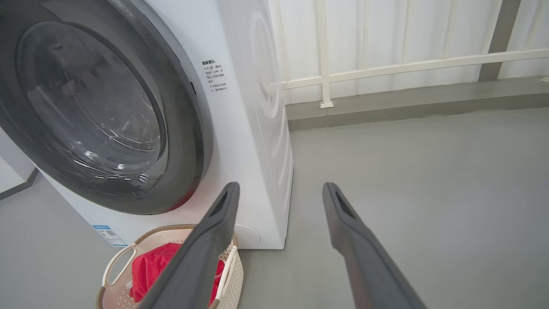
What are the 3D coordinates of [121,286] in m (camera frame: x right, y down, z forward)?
(-0.349, 0.309, 0.474)

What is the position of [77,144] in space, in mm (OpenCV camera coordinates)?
(-455, -21, 480)

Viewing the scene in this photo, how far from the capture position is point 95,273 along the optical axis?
65.8 cm

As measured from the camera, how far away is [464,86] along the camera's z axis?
1.15 meters

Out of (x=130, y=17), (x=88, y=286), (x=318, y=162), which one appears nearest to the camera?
(x=130, y=17)

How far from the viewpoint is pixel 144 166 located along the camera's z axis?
464mm

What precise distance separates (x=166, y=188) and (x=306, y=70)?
1034mm

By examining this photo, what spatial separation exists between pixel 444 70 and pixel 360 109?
1.867ft

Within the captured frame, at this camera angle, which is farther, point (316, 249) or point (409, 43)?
point (409, 43)

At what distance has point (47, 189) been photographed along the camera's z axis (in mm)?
1198

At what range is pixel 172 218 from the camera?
0.55m

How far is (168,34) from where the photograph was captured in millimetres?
304

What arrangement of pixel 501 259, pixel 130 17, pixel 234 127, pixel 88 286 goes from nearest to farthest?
pixel 130 17 → pixel 234 127 → pixel 501 259 → pixel 88 286

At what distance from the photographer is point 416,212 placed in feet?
2.02

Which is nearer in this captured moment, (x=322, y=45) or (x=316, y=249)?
(x=316, y=249)

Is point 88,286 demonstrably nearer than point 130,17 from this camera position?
No

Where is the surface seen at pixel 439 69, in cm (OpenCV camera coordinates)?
(96.8, -48.6, 118.9)

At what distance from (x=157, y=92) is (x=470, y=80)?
1.64m

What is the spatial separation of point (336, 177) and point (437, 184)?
12.94 inches

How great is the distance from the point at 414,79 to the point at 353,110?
0.47m

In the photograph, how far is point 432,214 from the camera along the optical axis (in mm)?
598

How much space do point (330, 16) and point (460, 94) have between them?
0.81 meters

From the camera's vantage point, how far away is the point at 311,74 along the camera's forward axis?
1217 millimetres
